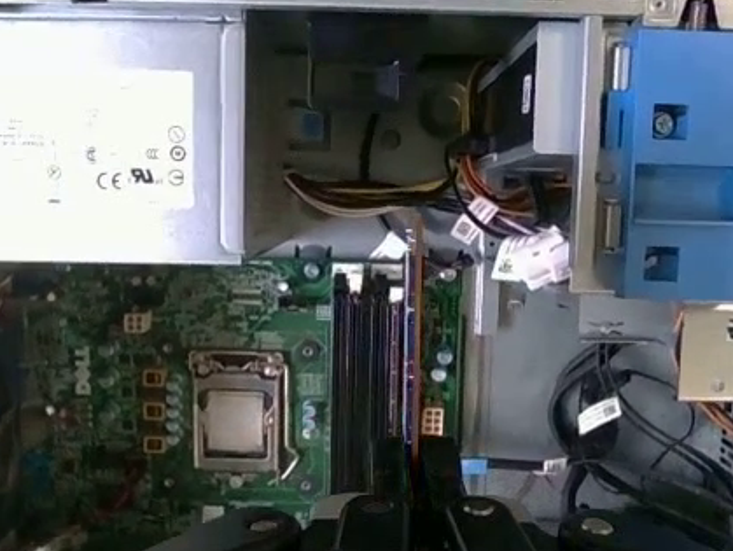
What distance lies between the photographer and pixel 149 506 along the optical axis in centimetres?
38.0

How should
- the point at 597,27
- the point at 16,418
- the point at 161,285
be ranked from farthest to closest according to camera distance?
the point at 161,285 → the point at 16,418 → the point at 597,27

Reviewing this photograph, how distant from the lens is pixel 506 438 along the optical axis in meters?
0.396

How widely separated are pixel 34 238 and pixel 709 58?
0.218m

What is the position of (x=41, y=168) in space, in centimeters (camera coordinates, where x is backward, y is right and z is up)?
(-21.9, -10.4, 3.4)

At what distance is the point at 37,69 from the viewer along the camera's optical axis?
216 mm

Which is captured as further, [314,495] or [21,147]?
[314,495]

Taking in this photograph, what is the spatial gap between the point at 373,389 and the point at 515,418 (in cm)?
8.8

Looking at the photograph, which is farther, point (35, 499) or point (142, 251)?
point (35, 499)

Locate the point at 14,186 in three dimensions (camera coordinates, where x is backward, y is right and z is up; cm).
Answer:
(-22.0, -11.3, 2.9)

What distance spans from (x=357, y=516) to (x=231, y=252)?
4.92 inches

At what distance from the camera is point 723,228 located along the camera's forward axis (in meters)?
0.213

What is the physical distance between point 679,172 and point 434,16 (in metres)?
0.091

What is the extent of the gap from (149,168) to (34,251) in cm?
4.7

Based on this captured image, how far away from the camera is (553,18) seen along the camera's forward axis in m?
0.217

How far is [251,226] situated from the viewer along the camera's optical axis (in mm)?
239

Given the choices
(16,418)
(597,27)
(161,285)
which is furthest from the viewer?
(161,285)

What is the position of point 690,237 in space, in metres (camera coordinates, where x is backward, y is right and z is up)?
(-0.213, 0.100, 0.012)

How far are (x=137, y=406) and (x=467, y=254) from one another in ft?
0.645

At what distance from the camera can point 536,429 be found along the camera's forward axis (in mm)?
395

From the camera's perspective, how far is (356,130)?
14.55 inches

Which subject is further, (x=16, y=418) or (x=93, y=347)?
(x=93, y=347)

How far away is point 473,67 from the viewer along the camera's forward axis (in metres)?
0.335
